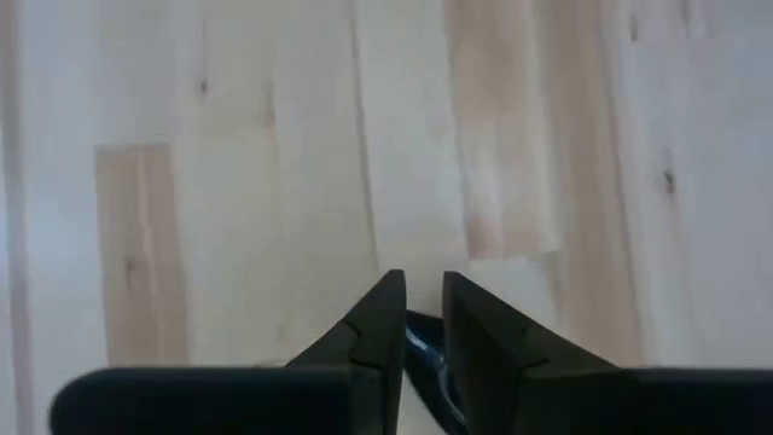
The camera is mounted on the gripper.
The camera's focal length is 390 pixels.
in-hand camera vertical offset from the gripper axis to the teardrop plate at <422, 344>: down by 56 millimetres
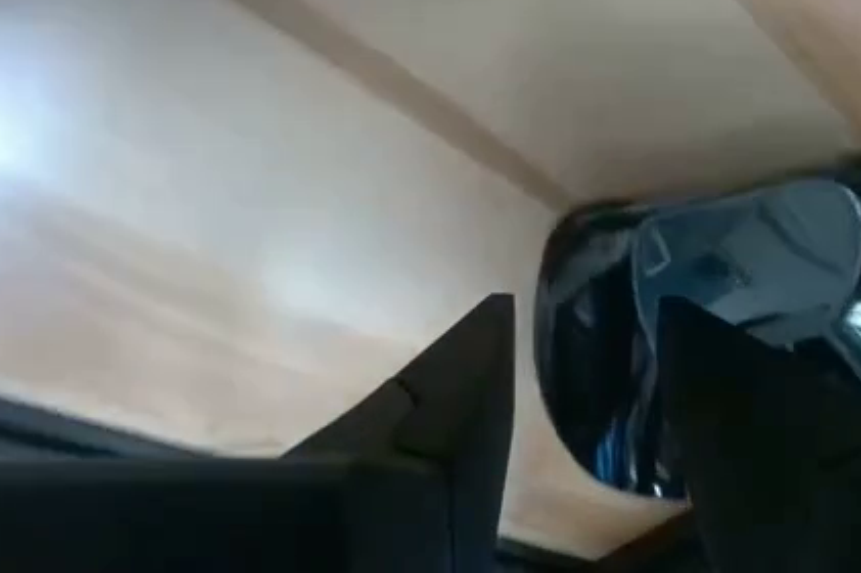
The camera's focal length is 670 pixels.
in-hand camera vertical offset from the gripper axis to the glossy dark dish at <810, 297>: up by 11 millimetres
